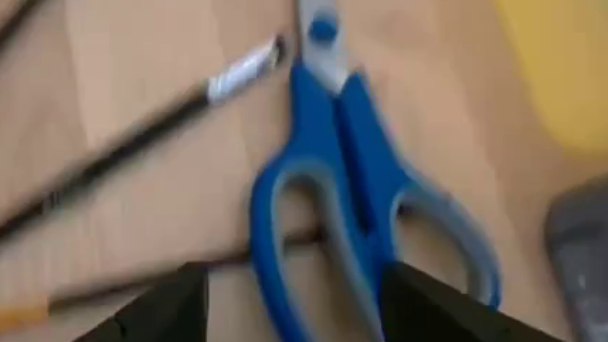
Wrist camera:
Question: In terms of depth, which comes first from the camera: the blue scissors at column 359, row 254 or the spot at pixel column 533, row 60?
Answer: The blue scissors at column 359, row 254.

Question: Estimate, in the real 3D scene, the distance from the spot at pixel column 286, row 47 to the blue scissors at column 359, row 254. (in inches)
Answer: 3.2in.

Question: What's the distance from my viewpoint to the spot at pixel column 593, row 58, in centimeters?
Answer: 23.9cm.

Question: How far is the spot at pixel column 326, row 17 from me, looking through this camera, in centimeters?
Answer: 17.8cm.

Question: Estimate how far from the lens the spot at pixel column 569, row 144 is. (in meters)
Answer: 0.211m.

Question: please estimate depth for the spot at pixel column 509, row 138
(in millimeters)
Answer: 199mm.

